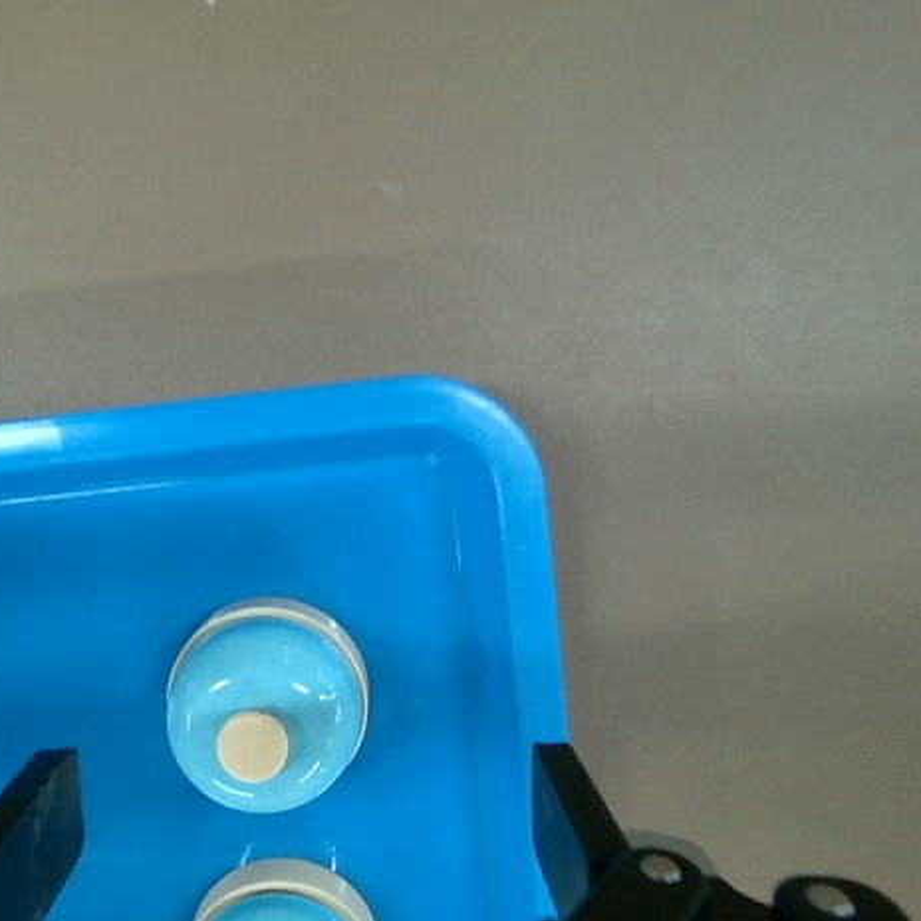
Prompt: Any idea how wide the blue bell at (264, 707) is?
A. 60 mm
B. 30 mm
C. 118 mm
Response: A

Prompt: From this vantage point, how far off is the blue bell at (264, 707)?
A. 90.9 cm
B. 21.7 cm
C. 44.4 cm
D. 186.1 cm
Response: B

